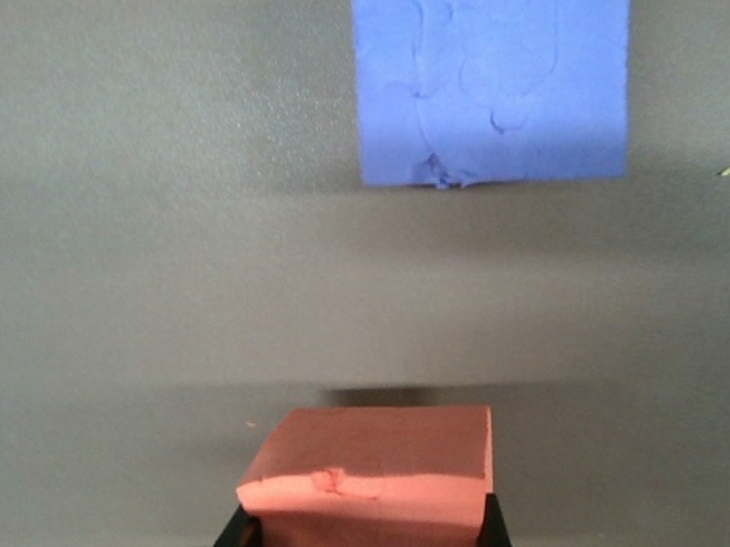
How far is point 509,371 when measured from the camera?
0.205 meters

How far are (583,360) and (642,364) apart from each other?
0.021 meters

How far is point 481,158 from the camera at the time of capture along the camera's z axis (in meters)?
0.139

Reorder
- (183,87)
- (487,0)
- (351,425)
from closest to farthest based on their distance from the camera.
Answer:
1. (487,0)
2. (351,425)
3. (183,87)

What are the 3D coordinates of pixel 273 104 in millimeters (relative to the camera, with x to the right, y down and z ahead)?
(-29, -54, 199)

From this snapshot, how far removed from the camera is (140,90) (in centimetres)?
20.2

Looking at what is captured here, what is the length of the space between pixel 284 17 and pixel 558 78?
97 millimetres

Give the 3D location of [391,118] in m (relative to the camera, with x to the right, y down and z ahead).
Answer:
(0.006, -0.035, 0.139)

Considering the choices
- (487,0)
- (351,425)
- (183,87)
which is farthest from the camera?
(183,87)

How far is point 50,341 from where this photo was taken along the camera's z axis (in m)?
0.221

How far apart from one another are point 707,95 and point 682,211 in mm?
36

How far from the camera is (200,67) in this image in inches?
7.84

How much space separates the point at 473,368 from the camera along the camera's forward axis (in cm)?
20.6

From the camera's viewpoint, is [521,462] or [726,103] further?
[521,462]

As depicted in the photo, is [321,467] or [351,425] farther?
[351,425]

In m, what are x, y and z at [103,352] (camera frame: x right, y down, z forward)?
(-0.093, 0.029, 0.220)

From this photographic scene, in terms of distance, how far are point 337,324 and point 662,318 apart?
4.39 inches

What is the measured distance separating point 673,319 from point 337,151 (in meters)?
0.126

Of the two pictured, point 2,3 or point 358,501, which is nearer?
point 358,501

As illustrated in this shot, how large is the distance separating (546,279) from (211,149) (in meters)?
0.119

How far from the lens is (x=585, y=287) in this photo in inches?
7.78

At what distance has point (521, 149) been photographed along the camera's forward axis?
0.451 ft

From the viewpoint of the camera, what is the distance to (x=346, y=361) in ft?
0.692
